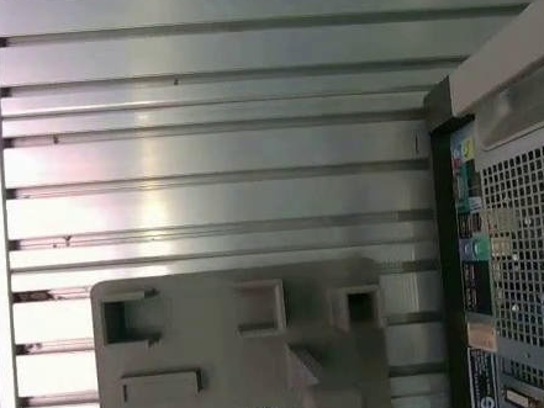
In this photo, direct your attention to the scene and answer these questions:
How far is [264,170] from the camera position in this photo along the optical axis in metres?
0.382

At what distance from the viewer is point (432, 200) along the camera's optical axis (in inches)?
15.29

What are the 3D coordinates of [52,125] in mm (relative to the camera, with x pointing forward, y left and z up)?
(372, 169, 61)

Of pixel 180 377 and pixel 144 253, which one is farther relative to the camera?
pixel 144 253

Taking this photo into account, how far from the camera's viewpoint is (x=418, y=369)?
37.2cm

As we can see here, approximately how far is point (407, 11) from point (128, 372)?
1.158ft

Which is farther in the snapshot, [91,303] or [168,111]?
[168,111]

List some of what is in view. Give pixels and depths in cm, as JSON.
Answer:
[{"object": "grey holder plate", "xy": [220, 338], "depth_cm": 35.4}, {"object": "slatted metal table", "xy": [220, 128], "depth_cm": 38.4}]

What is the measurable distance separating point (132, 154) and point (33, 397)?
201mm

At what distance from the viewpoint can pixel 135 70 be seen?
1.252 feet

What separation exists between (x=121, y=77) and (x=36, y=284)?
0.565 ft

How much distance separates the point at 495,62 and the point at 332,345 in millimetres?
215

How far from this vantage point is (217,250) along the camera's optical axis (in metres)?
0.370

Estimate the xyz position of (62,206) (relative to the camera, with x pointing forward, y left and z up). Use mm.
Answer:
(365, 160, -2)

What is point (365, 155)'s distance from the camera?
388 millimetres

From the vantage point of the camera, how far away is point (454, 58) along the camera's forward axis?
40.4 centimetres

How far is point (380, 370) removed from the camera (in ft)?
1.194

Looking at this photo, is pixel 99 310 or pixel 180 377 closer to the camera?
pixel 99 310
